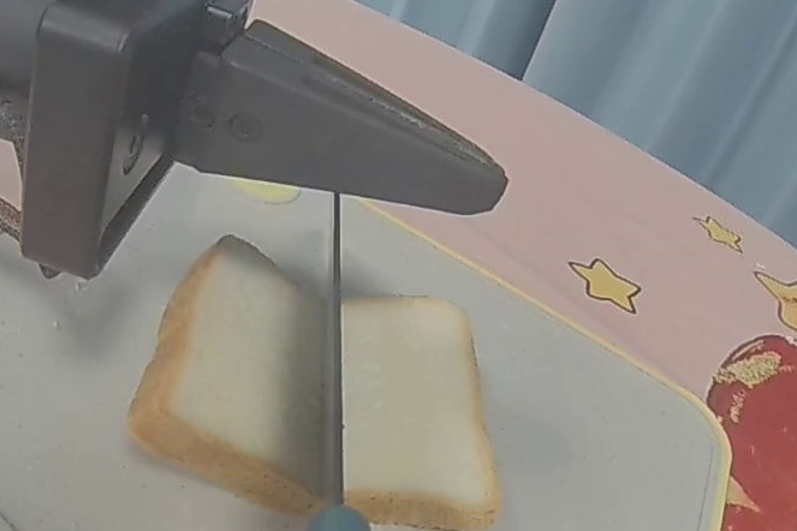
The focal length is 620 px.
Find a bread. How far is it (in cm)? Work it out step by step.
Position in the image: (410, 409)
Opposite edges: (343, 414), (484, 413)
Size in pixels = sqrt((484 - 343)^2 + (414 - 413)^2) = 141 px
Actual size: about 3.8 cm
Depth = focal length * actual size / size in pixels = 620 * 3.8 / 141 = 16.7 cm
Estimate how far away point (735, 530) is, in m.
0.186
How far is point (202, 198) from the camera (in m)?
0.241
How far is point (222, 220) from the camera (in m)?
0.234
